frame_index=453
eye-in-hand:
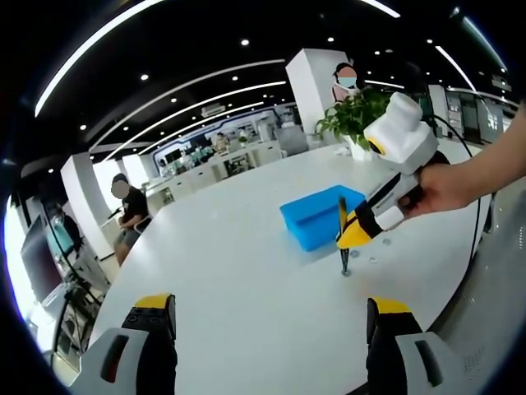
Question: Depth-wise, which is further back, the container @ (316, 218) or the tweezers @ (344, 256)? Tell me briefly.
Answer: The container, it's more distant.

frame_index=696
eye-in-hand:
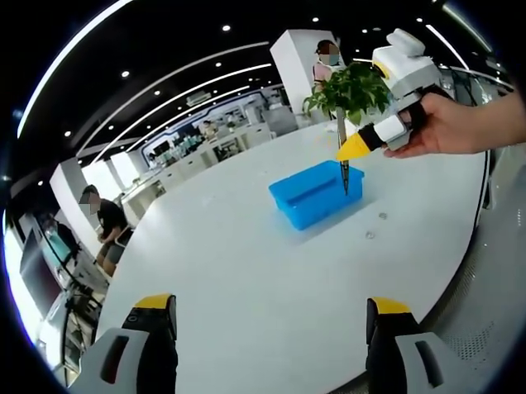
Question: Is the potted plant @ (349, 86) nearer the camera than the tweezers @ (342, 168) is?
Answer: No

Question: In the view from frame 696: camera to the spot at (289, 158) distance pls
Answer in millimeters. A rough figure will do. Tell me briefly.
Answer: It's roughly 662 mm from the lens.

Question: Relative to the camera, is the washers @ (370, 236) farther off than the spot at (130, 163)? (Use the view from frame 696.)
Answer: No

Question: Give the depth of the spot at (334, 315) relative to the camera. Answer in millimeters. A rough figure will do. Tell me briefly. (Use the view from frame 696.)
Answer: About 154 mm.

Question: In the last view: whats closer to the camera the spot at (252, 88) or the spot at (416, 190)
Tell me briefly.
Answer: I'd say the spot at (416, 190).

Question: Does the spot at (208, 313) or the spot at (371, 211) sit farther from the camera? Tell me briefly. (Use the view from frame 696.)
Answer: The spot at (371, 211), it's more distant.

